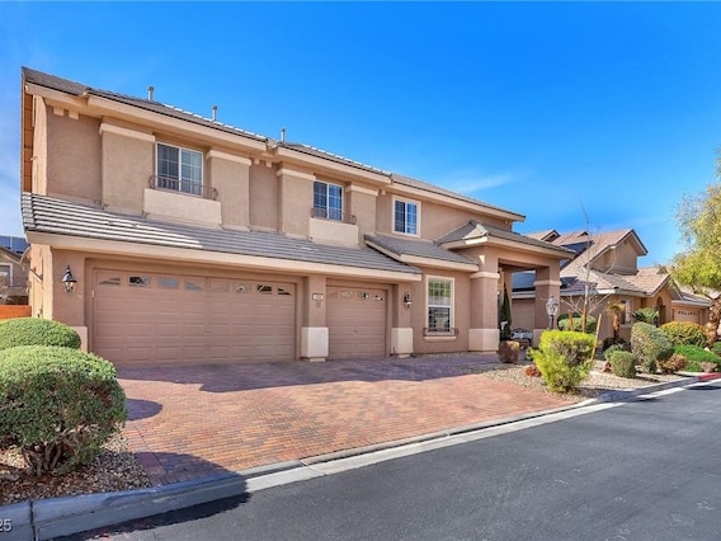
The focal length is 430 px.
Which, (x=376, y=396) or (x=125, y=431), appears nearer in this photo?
(x=125, y=431)

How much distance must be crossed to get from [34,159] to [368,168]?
37.2ft

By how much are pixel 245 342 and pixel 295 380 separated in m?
2.89

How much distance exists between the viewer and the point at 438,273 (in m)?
17.5

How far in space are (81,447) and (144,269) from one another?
757cm

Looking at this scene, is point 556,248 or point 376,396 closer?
point 376,396

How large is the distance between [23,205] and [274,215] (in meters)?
6.97

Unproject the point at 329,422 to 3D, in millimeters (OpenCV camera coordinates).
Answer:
(-542, 2621, 7471)

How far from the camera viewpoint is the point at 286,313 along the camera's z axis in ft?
45.3

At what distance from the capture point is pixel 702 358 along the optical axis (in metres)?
16.3

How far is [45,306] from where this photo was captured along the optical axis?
10437mm

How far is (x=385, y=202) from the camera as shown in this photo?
17.8 metres

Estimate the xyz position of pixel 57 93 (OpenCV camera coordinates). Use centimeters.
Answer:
(-754, -441, 1054)

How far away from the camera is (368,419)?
777 cm

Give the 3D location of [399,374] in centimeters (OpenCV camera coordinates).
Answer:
(109, 294, 1237)

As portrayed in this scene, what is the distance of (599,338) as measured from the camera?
24099 millimetres

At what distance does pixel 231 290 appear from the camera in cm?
1268

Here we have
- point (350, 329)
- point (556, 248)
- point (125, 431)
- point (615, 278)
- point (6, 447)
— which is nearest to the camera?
point (6, 447)

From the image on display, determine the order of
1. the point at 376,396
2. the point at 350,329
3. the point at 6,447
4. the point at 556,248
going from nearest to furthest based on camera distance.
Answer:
the point at 6,447
the point at 376,396
the point at 350,329
the point at 556,248

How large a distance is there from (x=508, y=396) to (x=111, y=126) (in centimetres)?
1229

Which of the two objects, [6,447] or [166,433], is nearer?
[6,447]

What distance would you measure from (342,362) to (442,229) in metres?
8.63

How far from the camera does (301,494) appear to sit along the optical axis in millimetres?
4786
